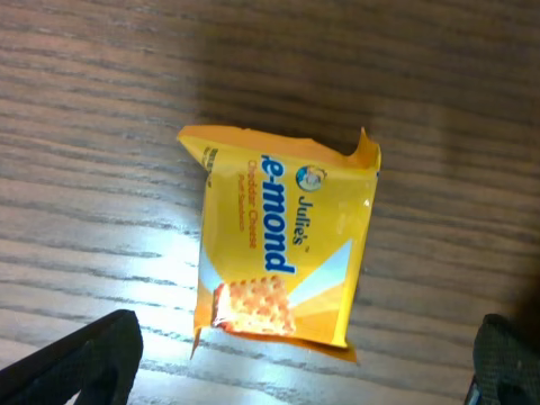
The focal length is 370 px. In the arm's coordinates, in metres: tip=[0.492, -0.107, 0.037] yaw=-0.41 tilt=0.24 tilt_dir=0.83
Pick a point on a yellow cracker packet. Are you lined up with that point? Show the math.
Yellow cracker packet: at (280, 254)
Where the gripper would land: (298, 301)
Offset right in the picture ≈ -0.005 m
Offset up in the picture ≈ 0.015 m
Picture right, in the arm's axes = (cos(yaw), sin(yaw)) = (cos(-0.41), sin(-0.41)) = (0.917, -0.399)
Picture up, in the arm's axes = (-sin(yaw), cos(yaw)) = (0.399, 0.917)
Move = offset right · picture right + offset up · picture up = -0.005 · (0.917, -0.399) + 0.015 · (0.399, 0.917) = (0.001, 0.016) m
Goal = tip + move = (0.492, -0.107) + (0.001, 0.016) = (0.493, -0.091) m
Distance to move = √(0.001² + 0.016²) = 0.016 m
Lined up (within 0.02 m)? 0.016 < 0.02, so yes
